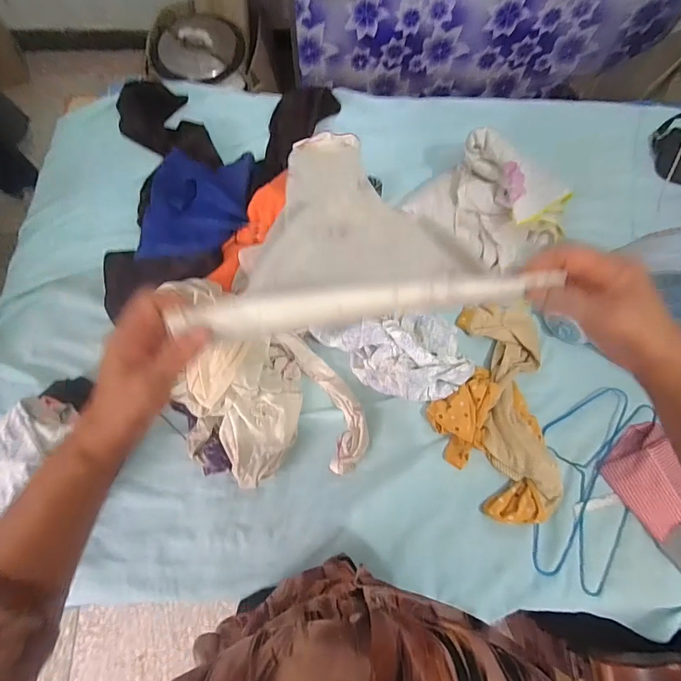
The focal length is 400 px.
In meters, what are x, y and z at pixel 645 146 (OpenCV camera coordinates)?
(0.806, -0.512, 1.071)

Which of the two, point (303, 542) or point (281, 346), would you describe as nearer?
point (303, 542)

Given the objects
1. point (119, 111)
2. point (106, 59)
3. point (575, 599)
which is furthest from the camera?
point (106, 59)

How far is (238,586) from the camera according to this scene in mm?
744

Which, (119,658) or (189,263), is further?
(119,658)

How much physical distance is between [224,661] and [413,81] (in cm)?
178.1

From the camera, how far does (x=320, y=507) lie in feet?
2.565

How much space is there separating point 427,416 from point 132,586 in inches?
25.03

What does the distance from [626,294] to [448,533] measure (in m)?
0.627

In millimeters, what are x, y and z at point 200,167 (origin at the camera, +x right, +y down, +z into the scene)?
(-336, -415, 972)

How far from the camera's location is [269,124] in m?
1.072

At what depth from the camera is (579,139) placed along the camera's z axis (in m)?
1.137

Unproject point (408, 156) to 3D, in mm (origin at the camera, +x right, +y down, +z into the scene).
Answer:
(181, -491, 1081)

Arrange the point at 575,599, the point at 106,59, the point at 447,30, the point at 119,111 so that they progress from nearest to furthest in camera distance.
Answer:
the point at 575,599 < the point at 119,111 < the point at 447,30 < the point at 106,59

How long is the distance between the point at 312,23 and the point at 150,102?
2.220 feet

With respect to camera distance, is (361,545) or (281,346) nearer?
(361,545)

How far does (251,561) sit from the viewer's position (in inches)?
29.59

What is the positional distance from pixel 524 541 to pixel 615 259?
667 millimetres

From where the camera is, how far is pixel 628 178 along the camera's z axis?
103.0cm

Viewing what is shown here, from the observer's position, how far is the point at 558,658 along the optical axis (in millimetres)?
957

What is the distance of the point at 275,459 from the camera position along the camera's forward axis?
763 mm

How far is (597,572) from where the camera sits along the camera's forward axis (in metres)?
0.758

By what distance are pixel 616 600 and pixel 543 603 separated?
13.7 centimetres
